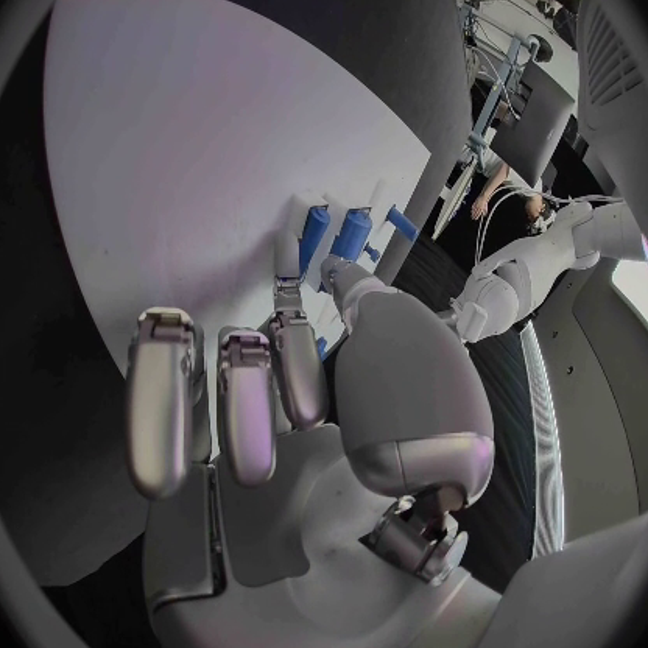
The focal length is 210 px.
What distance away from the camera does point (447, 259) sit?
2.28 metres

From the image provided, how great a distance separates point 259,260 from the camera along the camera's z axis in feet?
0.41

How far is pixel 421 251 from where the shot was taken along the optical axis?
7.137 ft

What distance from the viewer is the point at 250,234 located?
4.13 inches

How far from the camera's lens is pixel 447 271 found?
210.6cm

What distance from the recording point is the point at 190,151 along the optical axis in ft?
0.18

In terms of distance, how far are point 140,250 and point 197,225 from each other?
0.084 feet

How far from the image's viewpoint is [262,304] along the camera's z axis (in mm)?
156

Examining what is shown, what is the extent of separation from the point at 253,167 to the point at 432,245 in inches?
106.43

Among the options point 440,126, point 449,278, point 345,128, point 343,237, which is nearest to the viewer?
point 345,128

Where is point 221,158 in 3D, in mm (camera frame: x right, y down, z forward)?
(-41, -53, 67)

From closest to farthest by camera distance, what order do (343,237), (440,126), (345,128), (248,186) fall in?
(248,186) < (345,128) < (343,237) < (440,126)

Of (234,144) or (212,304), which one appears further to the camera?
(212,304)

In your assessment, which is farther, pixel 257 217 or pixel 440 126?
pixel 440 126

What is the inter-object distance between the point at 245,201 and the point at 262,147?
0.02 m

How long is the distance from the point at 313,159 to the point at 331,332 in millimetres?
301

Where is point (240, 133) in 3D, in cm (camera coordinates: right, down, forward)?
(-3.4, -6.2, 6.7)

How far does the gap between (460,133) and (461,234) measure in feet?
7.10

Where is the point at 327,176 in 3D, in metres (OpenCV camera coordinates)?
(0.003, -0.078, 0.125)

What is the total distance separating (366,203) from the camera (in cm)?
19.1

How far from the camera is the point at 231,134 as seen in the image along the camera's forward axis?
0.211ft

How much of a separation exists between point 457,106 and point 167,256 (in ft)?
1.42
